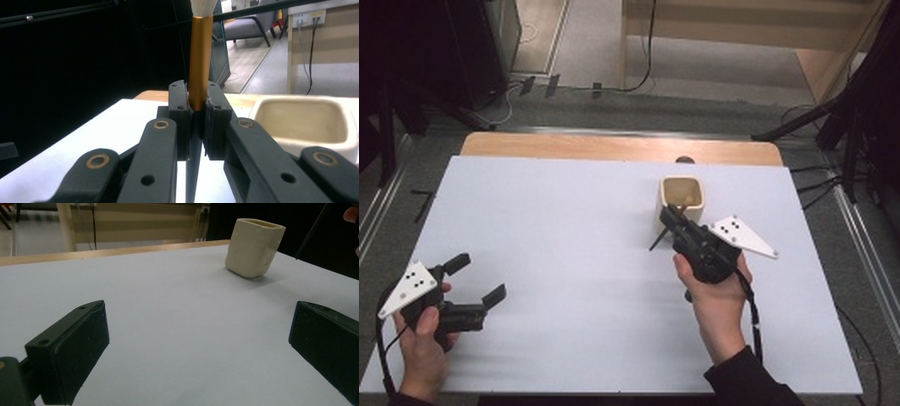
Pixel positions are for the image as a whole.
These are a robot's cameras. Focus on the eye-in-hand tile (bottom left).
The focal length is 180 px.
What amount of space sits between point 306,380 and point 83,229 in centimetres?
158.7

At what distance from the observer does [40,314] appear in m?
0.219

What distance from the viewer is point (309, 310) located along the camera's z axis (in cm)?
8.4

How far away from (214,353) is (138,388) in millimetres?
92

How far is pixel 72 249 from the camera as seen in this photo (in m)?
1.479

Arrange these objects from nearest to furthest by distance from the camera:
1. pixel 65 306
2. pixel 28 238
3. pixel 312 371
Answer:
pixel 312 371, pixel 65 306, pixel 28 238

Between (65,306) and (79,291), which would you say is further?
(79,291)

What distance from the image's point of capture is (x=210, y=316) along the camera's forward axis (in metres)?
0.269

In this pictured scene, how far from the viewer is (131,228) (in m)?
1.578

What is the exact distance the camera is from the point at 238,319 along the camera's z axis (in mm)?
272

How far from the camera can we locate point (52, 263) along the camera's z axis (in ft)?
1.078

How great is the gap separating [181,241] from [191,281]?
5.686ft

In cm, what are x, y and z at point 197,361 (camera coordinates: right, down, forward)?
(1.9, 6.1, 19.7)

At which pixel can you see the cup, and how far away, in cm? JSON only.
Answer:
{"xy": [253, 249], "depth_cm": 36.0}

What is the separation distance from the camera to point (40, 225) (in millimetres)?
2666

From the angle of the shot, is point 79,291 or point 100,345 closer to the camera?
point 100,345

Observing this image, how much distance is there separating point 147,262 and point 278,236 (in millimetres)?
270

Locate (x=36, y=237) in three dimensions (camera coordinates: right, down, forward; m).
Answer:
(-1.774, -0.839, 2.264)
